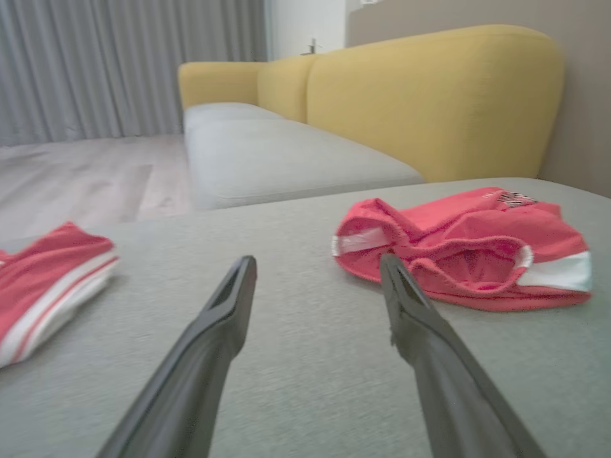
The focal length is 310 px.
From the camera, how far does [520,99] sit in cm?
71.2

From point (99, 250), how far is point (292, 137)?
0.871 m

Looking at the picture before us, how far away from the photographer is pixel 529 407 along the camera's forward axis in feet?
0.601

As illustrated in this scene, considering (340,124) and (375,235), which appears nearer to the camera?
(375,235)

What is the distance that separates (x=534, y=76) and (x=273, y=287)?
81.6 centimetres

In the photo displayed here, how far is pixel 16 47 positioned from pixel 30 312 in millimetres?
3871

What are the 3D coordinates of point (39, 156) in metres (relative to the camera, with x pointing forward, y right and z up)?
(2.516, -2.136, 0.581)

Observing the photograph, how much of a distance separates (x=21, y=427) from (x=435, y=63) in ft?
3.172

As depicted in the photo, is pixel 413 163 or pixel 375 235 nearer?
pixel 375 235

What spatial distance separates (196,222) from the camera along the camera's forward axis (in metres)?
0.415

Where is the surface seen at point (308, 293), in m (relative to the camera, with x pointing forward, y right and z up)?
(0.269, 0.003, -0.056)

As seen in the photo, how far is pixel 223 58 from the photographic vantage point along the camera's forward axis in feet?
11.064

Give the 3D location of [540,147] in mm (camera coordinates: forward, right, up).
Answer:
(801, 628, 220)

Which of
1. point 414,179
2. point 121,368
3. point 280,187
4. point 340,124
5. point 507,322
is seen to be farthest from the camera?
point 340,124

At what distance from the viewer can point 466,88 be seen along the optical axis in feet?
2.343

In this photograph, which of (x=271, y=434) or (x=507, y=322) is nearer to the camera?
(x=271, y=434)

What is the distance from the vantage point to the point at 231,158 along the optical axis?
0.844 metres

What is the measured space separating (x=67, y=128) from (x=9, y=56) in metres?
0.711

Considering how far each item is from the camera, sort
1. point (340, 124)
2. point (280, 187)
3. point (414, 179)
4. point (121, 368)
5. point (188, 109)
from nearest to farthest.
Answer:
point (121, 368), point (280, 187), point (414, 179), point (340, 124), point (188, 109)

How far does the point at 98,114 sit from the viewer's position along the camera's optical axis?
3.175 m

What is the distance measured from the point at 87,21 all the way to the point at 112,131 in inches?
38.57

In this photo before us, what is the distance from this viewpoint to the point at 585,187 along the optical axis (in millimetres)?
757

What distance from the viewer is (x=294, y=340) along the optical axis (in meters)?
0.225
